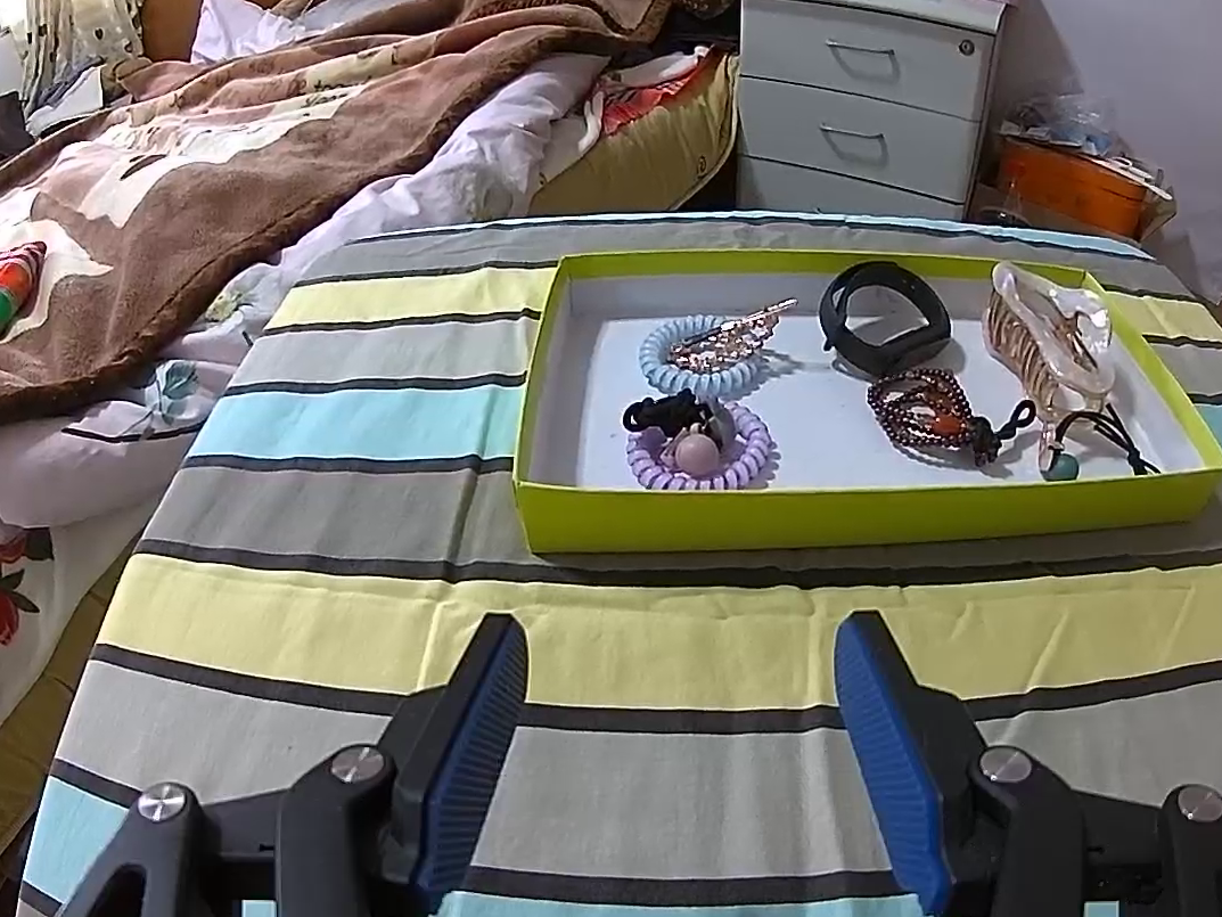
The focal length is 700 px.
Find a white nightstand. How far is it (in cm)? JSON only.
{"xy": [861, 81], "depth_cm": 91.9}
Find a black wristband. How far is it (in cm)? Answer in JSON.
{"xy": [874, 359], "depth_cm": 29.0}
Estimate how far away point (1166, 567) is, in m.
0.23
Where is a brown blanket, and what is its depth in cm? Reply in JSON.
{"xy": [153, 199], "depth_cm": 58.8}
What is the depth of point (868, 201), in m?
1.04
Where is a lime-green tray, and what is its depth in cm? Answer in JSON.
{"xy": [564, 514], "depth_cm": 22.0}
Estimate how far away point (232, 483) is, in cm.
25.8
